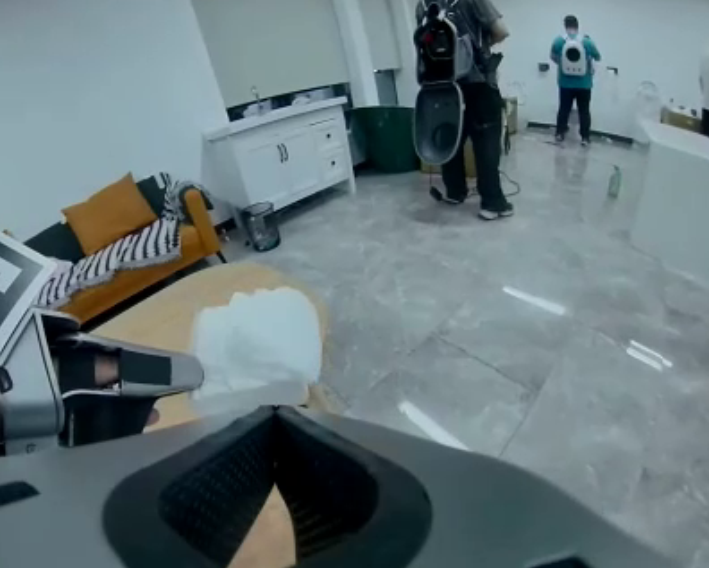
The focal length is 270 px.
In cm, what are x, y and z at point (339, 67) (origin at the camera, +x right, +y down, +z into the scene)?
(-3.9, -222.8, 237.4)

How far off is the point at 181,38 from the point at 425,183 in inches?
85.75

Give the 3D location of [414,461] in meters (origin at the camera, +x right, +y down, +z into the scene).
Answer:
(0.022, 0.059, 0.084)

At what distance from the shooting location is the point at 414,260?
1357 millimetres

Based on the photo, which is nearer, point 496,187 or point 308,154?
point 496,187

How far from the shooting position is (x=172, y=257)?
1.177 m

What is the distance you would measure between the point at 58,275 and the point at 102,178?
0.715 meters

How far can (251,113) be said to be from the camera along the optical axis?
194.0 centimetres

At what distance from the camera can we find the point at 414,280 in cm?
123.0

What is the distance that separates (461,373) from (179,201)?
1.504 m

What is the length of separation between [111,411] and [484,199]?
1.828 meters

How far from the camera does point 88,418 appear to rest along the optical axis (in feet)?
0.299

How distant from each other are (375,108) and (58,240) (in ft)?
8.408

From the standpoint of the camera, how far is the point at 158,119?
1329 millimetres

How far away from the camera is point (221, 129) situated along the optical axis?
4.491 ft

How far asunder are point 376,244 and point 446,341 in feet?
2.430

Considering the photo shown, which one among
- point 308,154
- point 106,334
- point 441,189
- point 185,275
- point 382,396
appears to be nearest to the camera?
point 106,334

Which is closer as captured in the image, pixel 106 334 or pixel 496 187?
pixel 106 334

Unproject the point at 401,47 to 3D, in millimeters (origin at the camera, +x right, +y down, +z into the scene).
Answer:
(758, -2896, 2810)

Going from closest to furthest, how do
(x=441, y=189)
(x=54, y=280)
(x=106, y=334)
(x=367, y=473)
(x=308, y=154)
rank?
1. (x=367, y=473)
2. (x=106, y=334)
3. (x=54, y=280)
4. (x=308, y=154)
5. (x=441, y=189)

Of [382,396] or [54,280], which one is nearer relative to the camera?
[382,396]

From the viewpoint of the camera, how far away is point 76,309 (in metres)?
0.890

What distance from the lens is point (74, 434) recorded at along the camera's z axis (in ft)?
0.265
